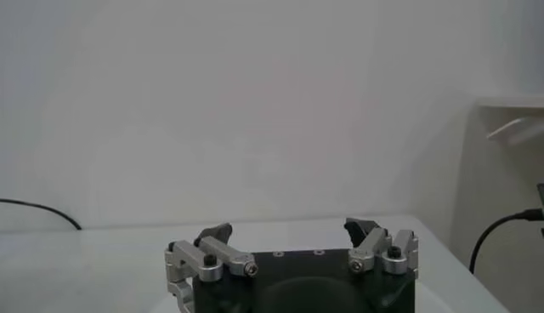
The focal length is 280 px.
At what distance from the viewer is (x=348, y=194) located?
570 millimetres

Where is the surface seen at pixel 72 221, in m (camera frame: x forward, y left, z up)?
(0.629, 0.458, -0.136)

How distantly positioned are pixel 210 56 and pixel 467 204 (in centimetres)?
56.4

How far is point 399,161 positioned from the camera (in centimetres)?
54.5

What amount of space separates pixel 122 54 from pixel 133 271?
0.399 meters

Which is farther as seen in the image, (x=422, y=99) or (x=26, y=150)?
(x=26, y=150)

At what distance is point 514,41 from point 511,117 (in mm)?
149

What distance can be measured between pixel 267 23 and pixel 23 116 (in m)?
0.544

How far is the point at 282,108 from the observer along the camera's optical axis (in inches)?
21.16

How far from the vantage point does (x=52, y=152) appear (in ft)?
1.949

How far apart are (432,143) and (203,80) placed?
1.488 feet

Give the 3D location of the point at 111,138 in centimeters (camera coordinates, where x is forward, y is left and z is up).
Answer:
(57.8, 33.8, 4.9)

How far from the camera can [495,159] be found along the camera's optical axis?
1.556ft

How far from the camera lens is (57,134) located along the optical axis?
0.585m

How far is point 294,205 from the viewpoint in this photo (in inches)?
23.00

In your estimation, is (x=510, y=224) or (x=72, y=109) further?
(x=72, y=109)

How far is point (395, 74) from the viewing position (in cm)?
50.6

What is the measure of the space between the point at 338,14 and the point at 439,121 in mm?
270

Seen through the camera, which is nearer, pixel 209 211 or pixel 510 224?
pixel 510 224

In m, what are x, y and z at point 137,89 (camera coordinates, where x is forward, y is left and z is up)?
(0.549, 0.271, 0.142)

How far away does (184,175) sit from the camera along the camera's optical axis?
58.5cm
